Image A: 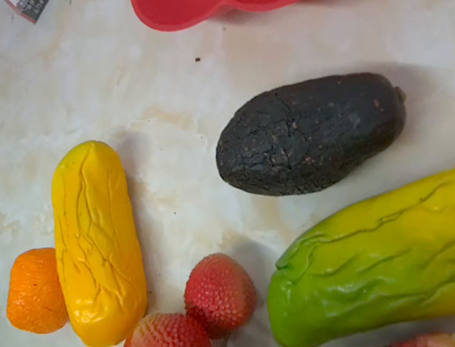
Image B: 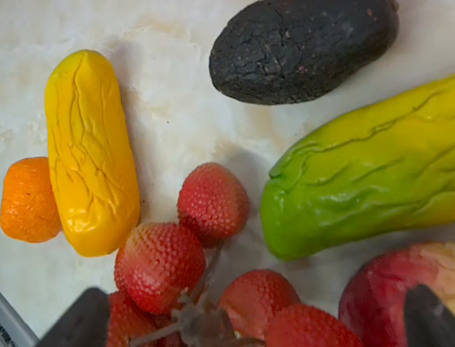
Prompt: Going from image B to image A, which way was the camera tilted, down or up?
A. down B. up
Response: B. up

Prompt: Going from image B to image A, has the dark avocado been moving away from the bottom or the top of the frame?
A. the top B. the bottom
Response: A. the top

